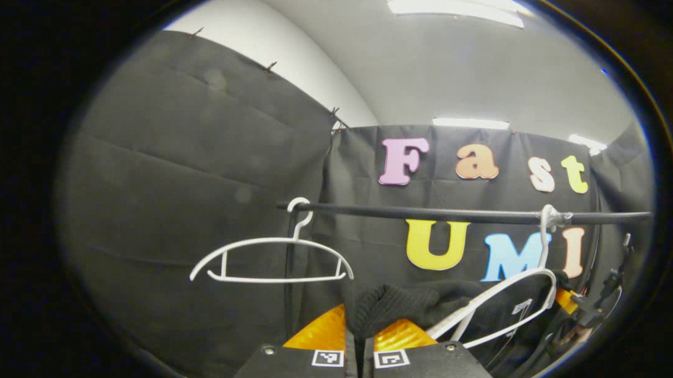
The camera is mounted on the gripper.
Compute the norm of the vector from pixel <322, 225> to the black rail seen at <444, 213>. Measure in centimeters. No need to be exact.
90 cm
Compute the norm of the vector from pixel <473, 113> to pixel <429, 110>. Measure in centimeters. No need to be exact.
69 cm
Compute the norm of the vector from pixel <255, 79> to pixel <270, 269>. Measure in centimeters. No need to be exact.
112 cm
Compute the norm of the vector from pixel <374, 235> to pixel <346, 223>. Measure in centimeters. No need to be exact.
17 cm
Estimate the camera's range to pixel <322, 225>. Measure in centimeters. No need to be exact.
108 cm
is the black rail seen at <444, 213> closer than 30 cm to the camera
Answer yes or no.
Yes
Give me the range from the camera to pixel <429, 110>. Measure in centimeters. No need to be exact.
248 cm
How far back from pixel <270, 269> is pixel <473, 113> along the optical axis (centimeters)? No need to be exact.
132 cm
